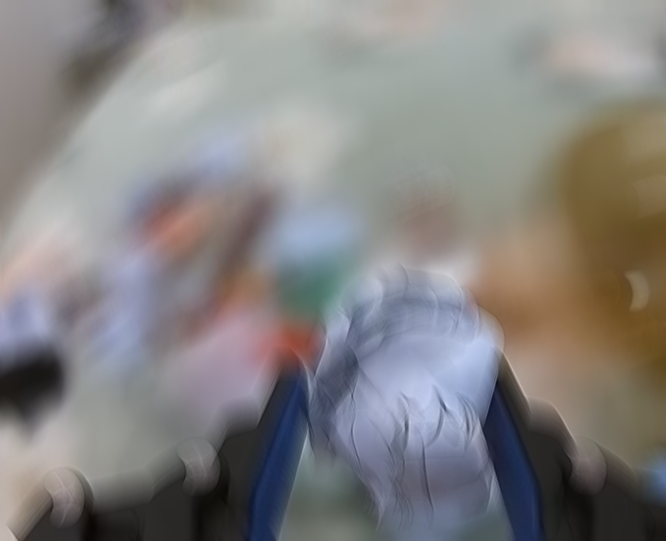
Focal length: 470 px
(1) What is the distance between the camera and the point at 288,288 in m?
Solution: 0.297 m
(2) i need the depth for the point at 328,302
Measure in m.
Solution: 0.280 m
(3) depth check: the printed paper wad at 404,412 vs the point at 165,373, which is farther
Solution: the point at 165,373
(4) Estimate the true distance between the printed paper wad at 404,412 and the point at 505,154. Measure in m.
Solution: 0.342 m
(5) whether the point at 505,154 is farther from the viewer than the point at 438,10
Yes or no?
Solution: no
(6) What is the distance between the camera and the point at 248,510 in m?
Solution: 0.074 m
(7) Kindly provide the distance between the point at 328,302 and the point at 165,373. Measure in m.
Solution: 0.126 m
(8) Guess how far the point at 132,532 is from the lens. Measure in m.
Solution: 0.066 m
